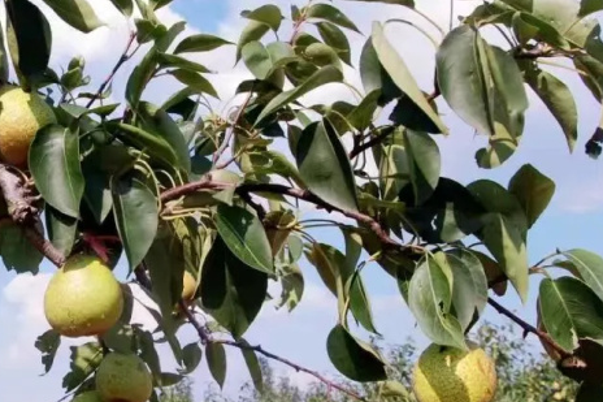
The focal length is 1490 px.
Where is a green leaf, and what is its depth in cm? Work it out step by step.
Position in the image: (503, 230)
Edge pixels: (484, 178), (524, 301)
Size in pixels = sqrt((524 - 484)**2 + (301 - 178)**2) = 129 px
Physical size ~ 12.4 cm
Depth = focal length * physical size / size in pixels = 1490 * 12.4 / 129 = 143.2 cm
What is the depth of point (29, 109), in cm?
158.0
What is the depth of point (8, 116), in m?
1.591
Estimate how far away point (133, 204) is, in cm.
145.9
